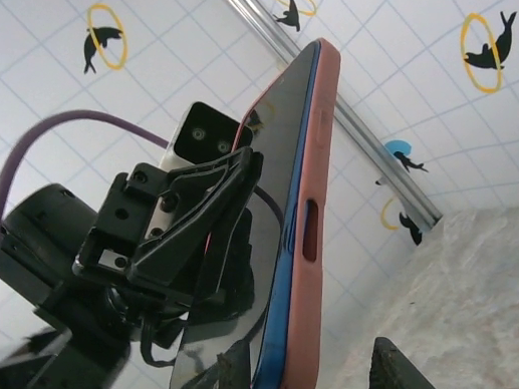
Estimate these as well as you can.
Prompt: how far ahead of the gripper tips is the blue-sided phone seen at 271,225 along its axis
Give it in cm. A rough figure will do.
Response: around 5 centimeters

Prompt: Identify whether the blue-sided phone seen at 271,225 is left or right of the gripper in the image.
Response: left

